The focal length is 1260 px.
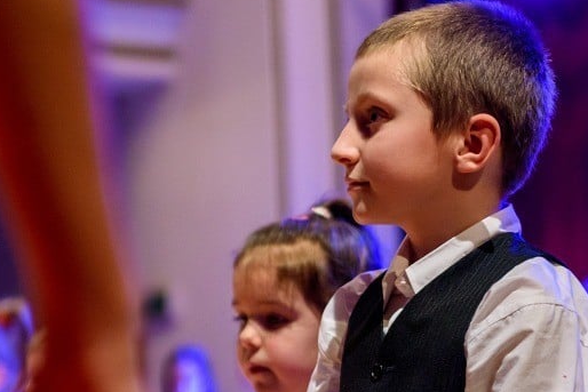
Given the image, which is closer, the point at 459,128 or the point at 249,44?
the point at 459,128

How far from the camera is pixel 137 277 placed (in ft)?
1.58

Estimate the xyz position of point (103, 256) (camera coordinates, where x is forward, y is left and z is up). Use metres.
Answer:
(0.46, 0.07, -0.02)

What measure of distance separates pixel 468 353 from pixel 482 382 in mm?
43

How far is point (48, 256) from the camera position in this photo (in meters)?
0.46

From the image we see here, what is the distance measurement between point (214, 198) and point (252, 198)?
0.46 meters

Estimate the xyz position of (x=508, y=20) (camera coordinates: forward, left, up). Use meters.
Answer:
(1.86, -0.32, 0.26)

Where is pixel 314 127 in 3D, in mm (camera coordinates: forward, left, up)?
(7654, -122, 417)

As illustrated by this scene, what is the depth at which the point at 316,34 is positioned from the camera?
7652 millimetres

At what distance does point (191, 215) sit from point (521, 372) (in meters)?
7.06

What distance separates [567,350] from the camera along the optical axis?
5.16ft

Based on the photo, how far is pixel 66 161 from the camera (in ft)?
1.47

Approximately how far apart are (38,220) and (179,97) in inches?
327

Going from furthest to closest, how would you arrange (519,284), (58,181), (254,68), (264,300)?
(254,68) > (264,300) > (519,284) > (58,181)

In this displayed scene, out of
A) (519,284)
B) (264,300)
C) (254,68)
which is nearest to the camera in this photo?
(519,284)

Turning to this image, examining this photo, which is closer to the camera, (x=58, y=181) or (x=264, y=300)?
(x=58, y=181)

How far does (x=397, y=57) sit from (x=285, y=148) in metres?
5.81

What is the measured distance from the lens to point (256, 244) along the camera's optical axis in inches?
94.6

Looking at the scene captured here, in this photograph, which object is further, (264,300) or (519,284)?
(264,300)

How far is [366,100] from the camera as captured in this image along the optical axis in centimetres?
183

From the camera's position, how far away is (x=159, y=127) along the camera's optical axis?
8.94 metres

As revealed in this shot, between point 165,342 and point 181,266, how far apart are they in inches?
22.2

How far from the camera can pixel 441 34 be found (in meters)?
1.80
